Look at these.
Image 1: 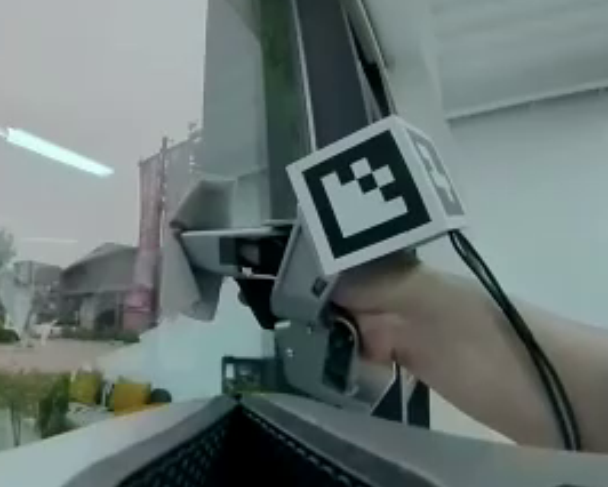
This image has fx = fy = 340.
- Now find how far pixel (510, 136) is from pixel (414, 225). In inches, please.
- Approximately 115.4 in.
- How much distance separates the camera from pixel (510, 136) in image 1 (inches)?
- Close to 99.3 in.
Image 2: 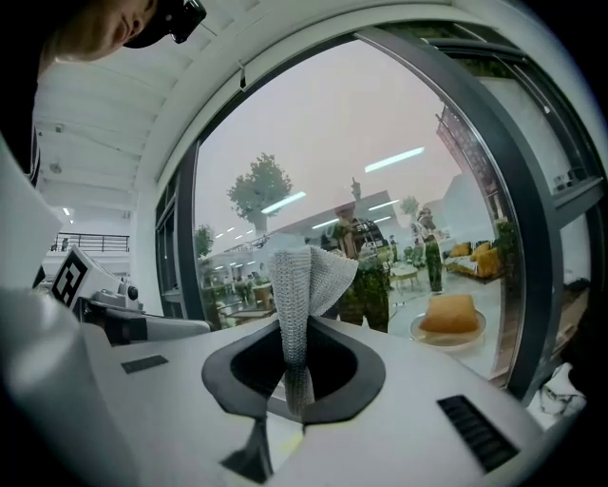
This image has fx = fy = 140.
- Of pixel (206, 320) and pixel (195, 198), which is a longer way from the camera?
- Pixel (195, 198) is the farther one.
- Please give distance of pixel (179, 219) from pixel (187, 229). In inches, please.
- I'd say 3.8 in.
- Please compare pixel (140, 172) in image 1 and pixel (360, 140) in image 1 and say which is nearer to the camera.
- That would be pixel (360, 140) in image 1.
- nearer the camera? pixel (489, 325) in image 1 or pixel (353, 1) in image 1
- Pixel (489, 325) in image 1.
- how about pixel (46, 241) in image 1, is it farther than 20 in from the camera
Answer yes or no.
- no
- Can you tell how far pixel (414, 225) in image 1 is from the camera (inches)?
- Somewhere near 7.1 in.
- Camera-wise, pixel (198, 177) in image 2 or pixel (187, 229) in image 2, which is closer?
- Pixel (187, 229) in image 2, it seems.
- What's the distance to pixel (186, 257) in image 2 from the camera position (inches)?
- Maybe 33.4 in.
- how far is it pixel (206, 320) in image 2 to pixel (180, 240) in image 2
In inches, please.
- roughly 23.0 in
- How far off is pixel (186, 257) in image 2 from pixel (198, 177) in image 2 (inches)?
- Best guess: 29.2 in.
